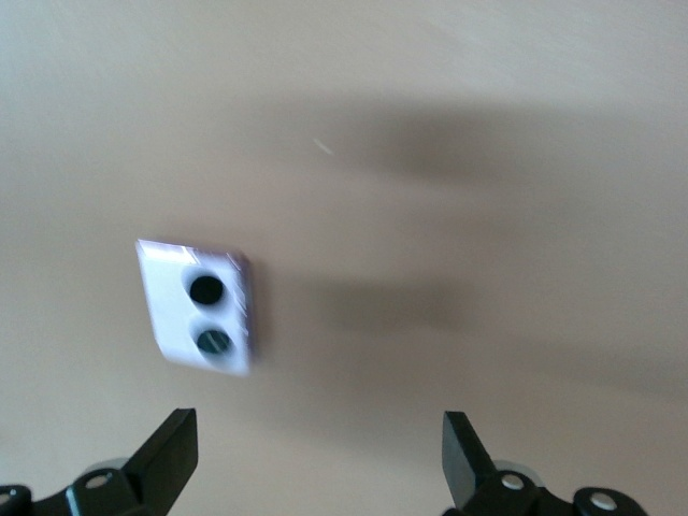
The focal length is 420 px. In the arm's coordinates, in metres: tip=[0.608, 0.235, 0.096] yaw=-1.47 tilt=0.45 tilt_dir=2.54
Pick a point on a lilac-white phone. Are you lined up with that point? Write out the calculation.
Lilac-white phone: pixel (198, 306)
Going straight down, the gripper lands at: (378, 300)
Error right in the picture ≈ -0.124 m
Error up in the picture ≈ -0.019 m
Picture right, in the arm's axes = (cos(yaw), sin(yaw)) = (cos(-1.47), sin(-1.47)) = (0.101, -0.995)
Picture up, in the arm's axes = (-sin(yaw), cos(yaw)) = (0.995, 0.101)
Move = error right · picture right + error up · picture up = -0.124 · (0.101, -0.995) + (-0.019) · (0.995, 0.101) = (-0.031, 0.121) m
New position = tip + move = (0.608, 0.235) + (-0.031, 0.121) = (0.577, 0.356) m
Distance to move = √((-0.031)² + 0.121²) = 0.125 m
Lined up (within 0.02 m)? 0.125 ≥ 0.02, so no
